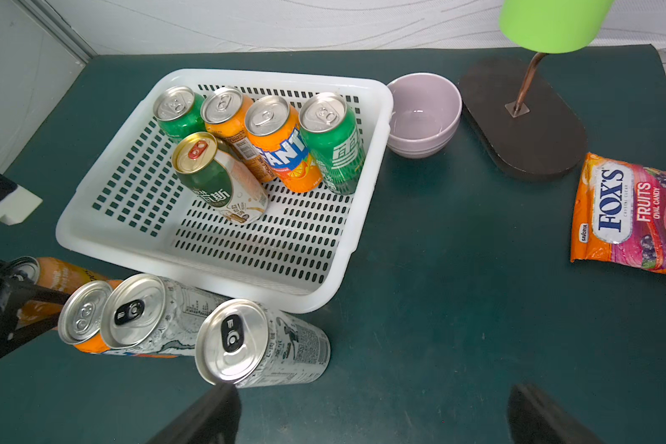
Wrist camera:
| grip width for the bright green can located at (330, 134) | 2.3 inches |
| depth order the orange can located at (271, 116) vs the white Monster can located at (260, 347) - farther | The orange can |
